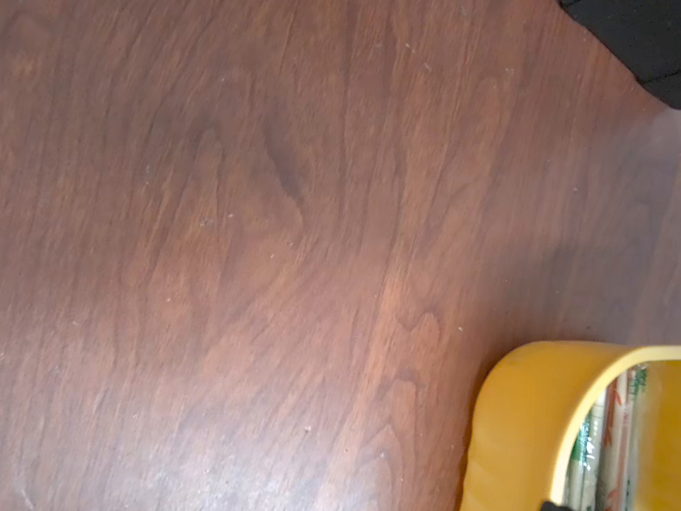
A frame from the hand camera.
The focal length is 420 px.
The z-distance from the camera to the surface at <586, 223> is 246 mm.
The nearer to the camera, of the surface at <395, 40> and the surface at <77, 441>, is the surface at <77, 441>.
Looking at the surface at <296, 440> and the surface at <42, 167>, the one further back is the surface at <296, 440>.
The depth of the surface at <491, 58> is 214 mm.
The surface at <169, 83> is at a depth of 160 mm.
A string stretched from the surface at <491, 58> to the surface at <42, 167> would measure 199 mm.
